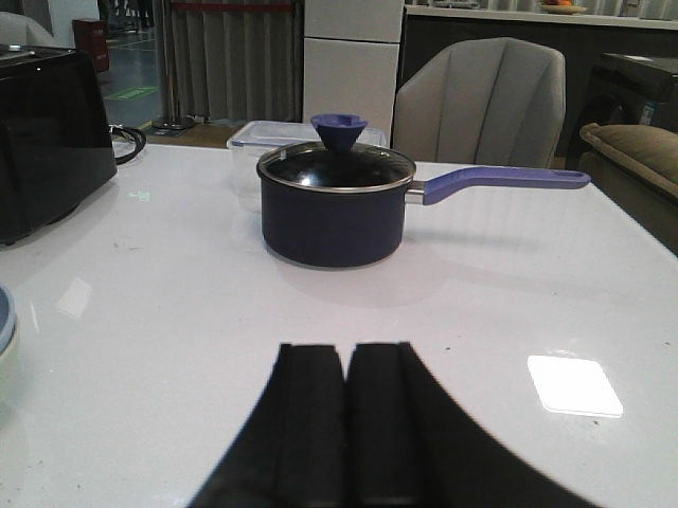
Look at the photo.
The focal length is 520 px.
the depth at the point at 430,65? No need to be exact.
162 cm.

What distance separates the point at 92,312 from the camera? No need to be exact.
45 cm.

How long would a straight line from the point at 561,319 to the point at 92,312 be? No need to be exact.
41 cm.

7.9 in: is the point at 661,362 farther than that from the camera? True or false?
True.

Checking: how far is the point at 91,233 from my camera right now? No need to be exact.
59 cm.

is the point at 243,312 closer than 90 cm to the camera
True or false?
True.

